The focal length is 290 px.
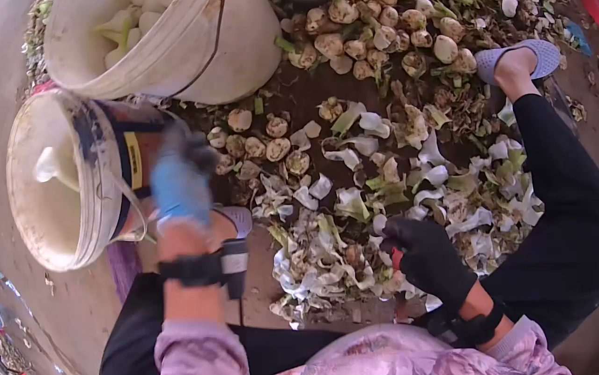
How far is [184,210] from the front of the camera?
0.960ft

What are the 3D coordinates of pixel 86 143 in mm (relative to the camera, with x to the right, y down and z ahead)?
(-283, -69, 305)

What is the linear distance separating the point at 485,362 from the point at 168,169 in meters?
0.406

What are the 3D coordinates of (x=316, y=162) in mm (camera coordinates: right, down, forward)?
(35, -51, 593)

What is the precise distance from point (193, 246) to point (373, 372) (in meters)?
0.225

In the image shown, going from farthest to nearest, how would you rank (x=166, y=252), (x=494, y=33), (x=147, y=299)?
(x=494, y=33) → (x=147, y=299) → (x=166, y=252)

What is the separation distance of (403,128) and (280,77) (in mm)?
272

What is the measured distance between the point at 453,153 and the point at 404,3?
13.65 inches

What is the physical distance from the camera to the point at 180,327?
0.850 feet

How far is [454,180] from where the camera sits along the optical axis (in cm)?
53.3

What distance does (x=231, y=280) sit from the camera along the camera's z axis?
306mm

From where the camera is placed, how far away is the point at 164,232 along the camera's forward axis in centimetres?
28.5

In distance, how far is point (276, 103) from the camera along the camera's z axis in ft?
1.939

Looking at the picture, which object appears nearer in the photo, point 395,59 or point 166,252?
point 166,252

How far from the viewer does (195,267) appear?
11.23 inches

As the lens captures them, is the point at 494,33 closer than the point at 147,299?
No

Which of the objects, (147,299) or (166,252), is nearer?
(166,252)

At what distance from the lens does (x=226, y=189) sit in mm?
633

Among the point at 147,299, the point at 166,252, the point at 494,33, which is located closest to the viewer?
the point at 166,252

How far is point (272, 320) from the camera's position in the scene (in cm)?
69.8

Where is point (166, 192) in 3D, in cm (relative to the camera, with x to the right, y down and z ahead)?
(-14.8, 0.3, 29.8)

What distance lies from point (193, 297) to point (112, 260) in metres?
0.607

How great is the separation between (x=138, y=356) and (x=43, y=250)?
0.314 metres
